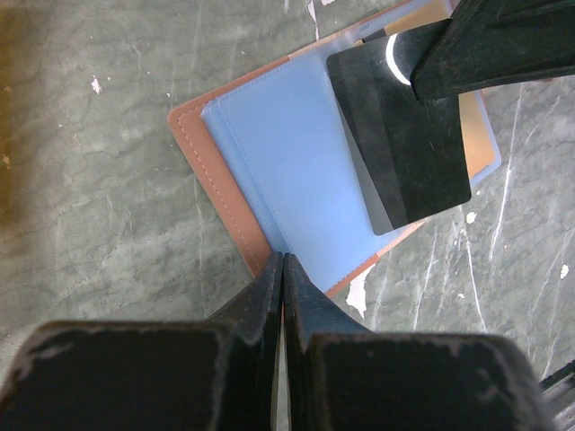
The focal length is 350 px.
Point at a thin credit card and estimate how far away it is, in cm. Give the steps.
Pixel: (408, 138)
Edge pixels: (387, 37), (432, 214)
Span in pixels = √((432 − 387)² + (214 − 37)²) = 183 px
True span ≈ 8.4 cm
Depth = focal length × true span ÷ span in pixels = 350 × 8.4 ÷ 183 = 16.1 cm
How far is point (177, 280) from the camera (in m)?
0.140
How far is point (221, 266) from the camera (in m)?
0.147
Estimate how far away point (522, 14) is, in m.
0.124
